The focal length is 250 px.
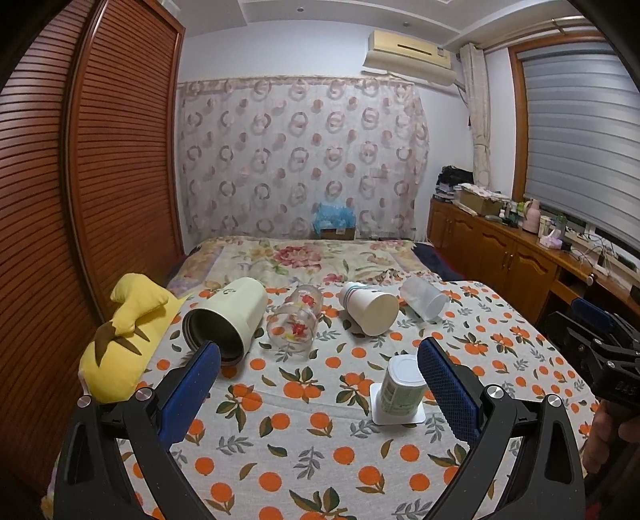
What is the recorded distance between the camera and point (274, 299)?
0.458 metres

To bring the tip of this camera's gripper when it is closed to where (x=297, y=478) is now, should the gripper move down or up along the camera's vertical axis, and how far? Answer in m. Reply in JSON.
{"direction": "down", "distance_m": 0.157}

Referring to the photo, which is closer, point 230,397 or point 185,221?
point 230,397

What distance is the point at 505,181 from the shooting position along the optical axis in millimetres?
1605

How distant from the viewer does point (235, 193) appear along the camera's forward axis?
207.6 centimetres

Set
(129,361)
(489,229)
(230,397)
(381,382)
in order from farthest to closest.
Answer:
1. (489,229)
2. (129,361)
3. (381,382)
4. (230,397)

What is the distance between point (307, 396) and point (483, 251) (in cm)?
177.7

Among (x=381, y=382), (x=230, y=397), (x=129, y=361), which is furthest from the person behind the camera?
(x=129, y=361)

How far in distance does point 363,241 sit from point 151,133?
1431 mm

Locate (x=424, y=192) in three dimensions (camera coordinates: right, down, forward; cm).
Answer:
(105.1, -80.3, 221.7)

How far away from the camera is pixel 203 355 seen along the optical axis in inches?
3.70

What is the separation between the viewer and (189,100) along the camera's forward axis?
5.317 feet

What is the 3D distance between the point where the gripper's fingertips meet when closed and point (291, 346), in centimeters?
22.7

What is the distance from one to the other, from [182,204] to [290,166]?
3.597 feet

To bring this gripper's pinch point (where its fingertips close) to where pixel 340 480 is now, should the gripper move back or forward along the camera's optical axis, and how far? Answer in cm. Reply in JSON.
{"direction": "forward", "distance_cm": 3.6}

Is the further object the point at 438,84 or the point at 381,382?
the point at 438,84

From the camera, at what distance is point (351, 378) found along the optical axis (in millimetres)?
290

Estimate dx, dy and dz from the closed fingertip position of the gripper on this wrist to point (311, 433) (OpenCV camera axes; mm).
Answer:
(-8, 133, 87)

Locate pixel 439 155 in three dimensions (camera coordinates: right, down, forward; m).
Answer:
(1.193, -1.173, 2.050)

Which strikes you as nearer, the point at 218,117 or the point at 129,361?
the point at 129,361

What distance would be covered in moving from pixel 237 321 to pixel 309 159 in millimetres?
2046

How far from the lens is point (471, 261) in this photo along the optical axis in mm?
1672

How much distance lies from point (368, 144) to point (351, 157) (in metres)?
0.206

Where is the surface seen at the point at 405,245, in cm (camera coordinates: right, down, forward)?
(58.1, -18.7, 160.3)

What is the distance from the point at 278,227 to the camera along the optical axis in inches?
88.81

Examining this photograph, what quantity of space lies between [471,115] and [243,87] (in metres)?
2.115

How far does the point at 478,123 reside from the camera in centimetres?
160.2
